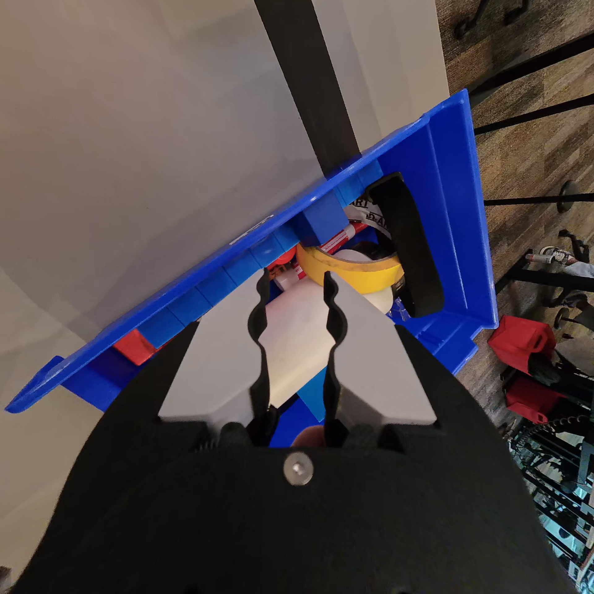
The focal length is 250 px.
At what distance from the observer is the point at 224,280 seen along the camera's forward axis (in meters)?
0.154

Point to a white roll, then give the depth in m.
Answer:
(295, 334), 0.184 m

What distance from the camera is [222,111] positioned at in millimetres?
186

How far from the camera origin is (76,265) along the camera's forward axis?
0.169 meters

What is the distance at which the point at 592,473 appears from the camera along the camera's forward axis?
2.181 metres

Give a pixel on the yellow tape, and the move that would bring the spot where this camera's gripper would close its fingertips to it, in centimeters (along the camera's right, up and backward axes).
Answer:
[353,273], offset (3.9, 0.2, -2.0)

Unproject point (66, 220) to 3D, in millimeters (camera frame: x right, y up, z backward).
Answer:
(-150, 49, -162)

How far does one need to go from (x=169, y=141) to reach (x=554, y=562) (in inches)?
9.61

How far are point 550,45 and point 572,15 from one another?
24.1 centimetres

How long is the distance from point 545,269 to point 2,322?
304.2 centimetres

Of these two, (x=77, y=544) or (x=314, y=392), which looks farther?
(x=314, y=392)

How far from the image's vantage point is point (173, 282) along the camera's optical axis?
19.0cm

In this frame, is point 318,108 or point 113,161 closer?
point 113,161

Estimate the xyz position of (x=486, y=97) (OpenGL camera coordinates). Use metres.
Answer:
(0.983, 1.034, -1.292)

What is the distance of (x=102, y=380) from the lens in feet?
0.491

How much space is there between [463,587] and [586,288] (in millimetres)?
2326

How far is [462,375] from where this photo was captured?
6.560ft

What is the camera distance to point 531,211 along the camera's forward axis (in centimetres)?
183.7

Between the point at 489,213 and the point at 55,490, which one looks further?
the point at 489,213
